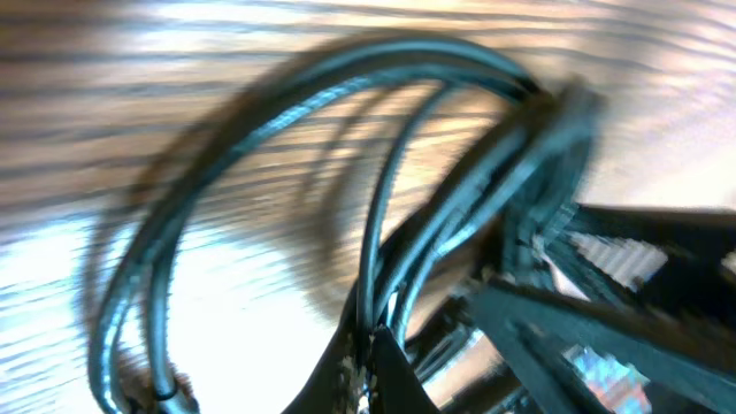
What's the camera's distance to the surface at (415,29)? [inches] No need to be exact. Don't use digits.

Three inches.

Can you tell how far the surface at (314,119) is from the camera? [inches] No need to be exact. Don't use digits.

Three inches.

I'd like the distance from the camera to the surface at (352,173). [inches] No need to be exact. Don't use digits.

Four inches.

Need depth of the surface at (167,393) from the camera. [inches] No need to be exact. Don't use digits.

Four inches.

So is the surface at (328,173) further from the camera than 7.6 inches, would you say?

No.

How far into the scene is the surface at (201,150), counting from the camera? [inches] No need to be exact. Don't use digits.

Three inches.

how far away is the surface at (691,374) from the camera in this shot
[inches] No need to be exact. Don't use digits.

Three inches.

